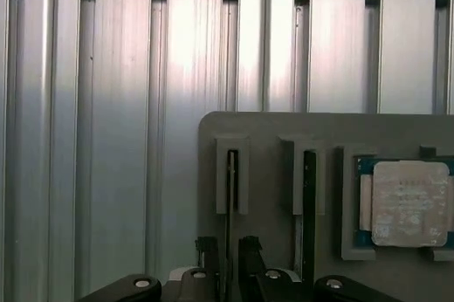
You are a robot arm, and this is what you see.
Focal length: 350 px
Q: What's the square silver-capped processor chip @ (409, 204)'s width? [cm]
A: 3.9 cm
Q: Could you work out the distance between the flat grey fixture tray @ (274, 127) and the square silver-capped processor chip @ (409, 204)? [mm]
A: 77 mm
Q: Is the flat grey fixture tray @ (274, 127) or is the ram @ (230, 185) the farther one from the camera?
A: the flat grey fixture tray
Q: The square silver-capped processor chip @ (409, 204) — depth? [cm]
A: 17.0 cm
